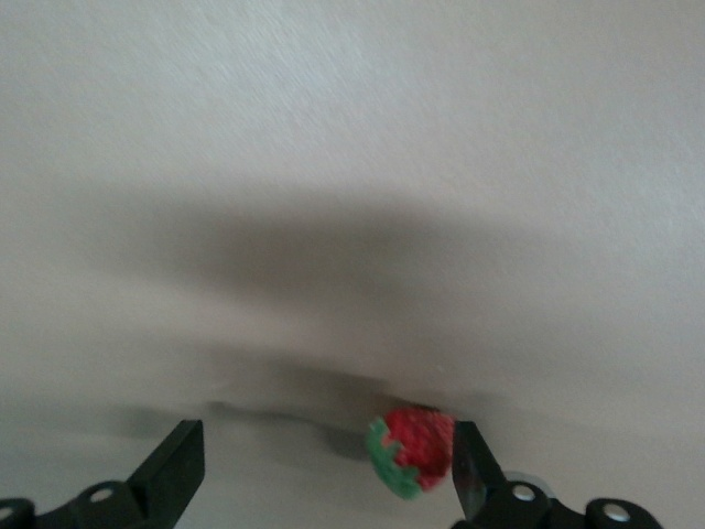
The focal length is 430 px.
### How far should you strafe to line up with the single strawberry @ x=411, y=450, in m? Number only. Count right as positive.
0.030

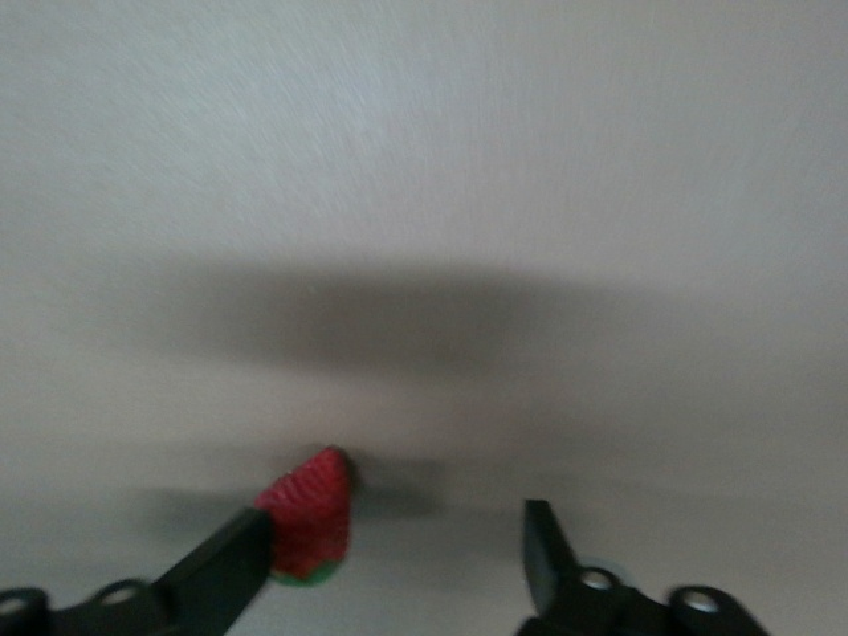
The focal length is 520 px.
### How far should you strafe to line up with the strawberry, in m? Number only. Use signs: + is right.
-0.023

